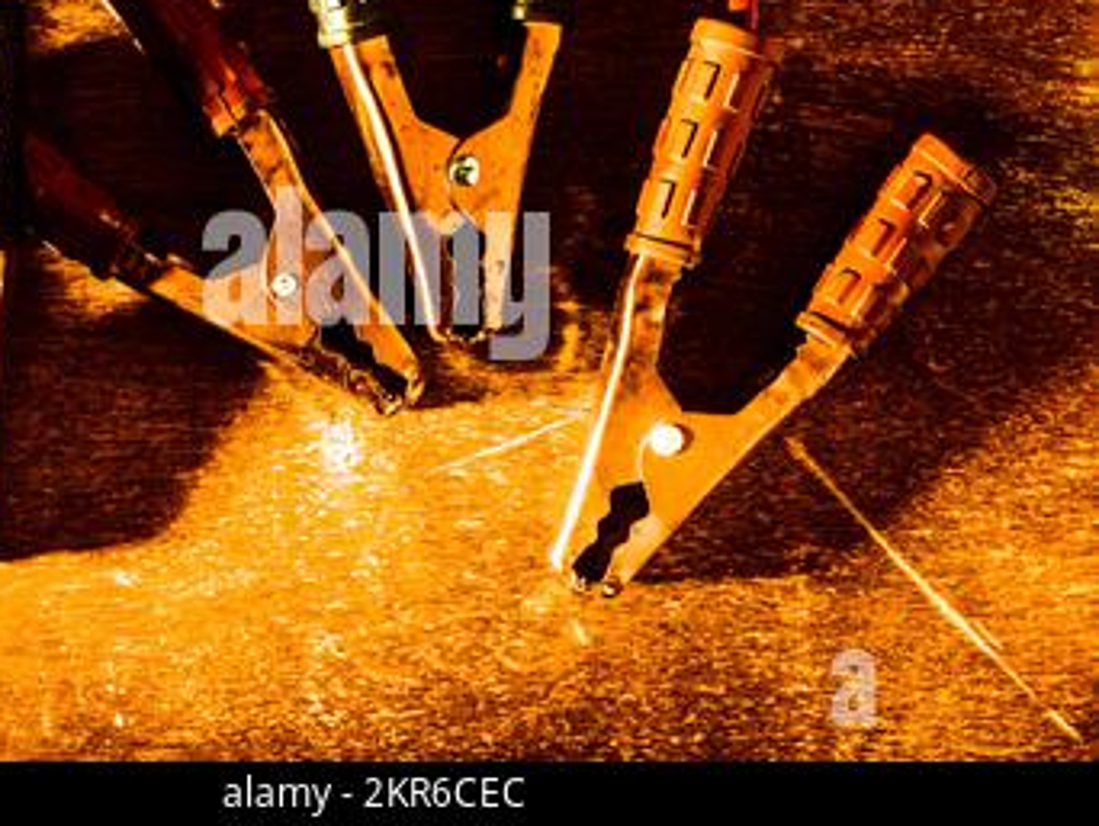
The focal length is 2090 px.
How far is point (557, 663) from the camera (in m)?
0.577
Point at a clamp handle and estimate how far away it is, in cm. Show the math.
Location: (702, 139)
Edge pixels: (660, 258), (743, 30)
Apparent span = sqrt((743 - 660)**2 + (258 - 30)**2) = 243 px
Physical span ~ 6.3 cm
Distance = focal length * physical span / apparent span = 2090 * 6.3 / 243 = 54.2 cm
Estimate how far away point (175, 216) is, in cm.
57.7
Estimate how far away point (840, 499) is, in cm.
57.7
